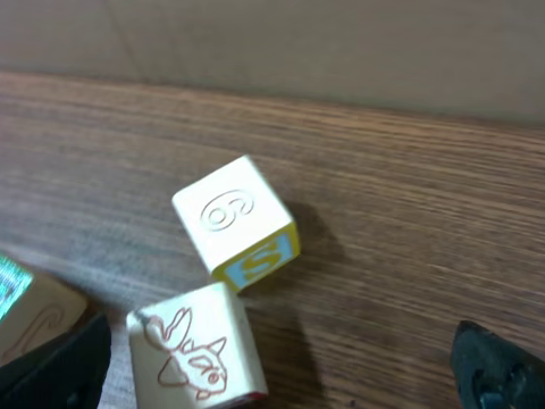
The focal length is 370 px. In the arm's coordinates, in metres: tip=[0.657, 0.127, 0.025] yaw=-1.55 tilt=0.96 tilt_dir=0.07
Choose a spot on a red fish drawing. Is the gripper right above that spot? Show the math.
Red fish drawing: at (192, 369)
Going straight down, the gripper lands at: (287, 357)
Offset right in the picture ≈ -0.024 m
Offset up in the picture ≈ -0.007 m
Picture right, in the arm's axes = (cos(yaw), sin(yaw)) = (cos(-1.55), sin(-1.55)) = (0.021, -1.000)
Picture up, in the arm's axes = (-sin(yaw), cos(yaw)) = (1.000, 0.021)
Move = offset right × picture right + offset up × picture up = -0.024 × (0.021, -1.000) + (-0.007) × (1.000, 0.021) = (-0.008, 0.024) m
Target = tip + move = (0.657, 0.127) + (-0.008, 0.024) = (0.649, 0.151) m
Length of the move = √((-0.008)² + 0.024²) = 0.025 m
Lined up (within 0.02 m)? 0.025 ≥ 0.02, so no
